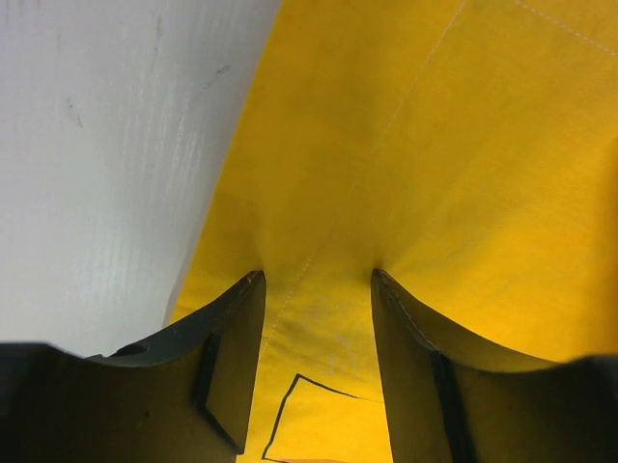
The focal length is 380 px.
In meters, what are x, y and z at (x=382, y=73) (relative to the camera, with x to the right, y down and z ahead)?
(0.019, -0.044, 0.105)

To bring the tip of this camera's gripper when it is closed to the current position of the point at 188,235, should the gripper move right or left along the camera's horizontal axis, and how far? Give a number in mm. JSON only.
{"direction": "left", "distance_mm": 46}

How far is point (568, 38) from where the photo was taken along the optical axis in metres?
0.100

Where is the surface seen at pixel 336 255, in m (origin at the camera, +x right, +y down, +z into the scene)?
(0.008, 0.008, 0.138)

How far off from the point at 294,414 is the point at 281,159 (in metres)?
0.133

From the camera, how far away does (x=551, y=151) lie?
11.7 cm

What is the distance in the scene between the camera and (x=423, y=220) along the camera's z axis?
0.426 ft

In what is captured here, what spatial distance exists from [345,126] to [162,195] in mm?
66

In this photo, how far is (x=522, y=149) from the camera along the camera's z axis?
11.6cm

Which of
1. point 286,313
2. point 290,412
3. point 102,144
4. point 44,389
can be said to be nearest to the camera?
point 44,389

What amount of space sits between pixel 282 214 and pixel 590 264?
116 millimetres

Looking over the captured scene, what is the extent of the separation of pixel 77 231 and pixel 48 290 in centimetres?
3.7

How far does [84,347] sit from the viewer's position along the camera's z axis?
173 millimetres

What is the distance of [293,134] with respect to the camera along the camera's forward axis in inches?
4.54

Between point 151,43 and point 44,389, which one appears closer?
point 44,389

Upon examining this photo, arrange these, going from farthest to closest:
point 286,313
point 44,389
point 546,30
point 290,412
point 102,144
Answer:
1. point 290,412
2. point 286,313
3. point 102,144
4. point 546,30
5. point 44,389

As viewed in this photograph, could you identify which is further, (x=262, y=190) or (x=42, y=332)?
(x=42, y=332)

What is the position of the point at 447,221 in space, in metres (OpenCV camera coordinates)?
(0.046, -0.004, 0.130)

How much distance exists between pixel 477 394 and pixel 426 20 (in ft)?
0.296

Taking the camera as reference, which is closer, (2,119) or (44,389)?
(44,389)

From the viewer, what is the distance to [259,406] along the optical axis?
18.2 centimetres

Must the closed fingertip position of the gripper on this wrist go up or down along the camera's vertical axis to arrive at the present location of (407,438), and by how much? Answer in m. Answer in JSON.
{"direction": "down", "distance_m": 0.029}

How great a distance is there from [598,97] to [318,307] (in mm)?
115

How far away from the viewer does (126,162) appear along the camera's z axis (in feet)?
0.407

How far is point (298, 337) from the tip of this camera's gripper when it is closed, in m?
0.029

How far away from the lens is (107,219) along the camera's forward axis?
13.5 centimetres

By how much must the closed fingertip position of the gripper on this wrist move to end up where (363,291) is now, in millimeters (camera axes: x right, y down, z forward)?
(18, 4, -2)
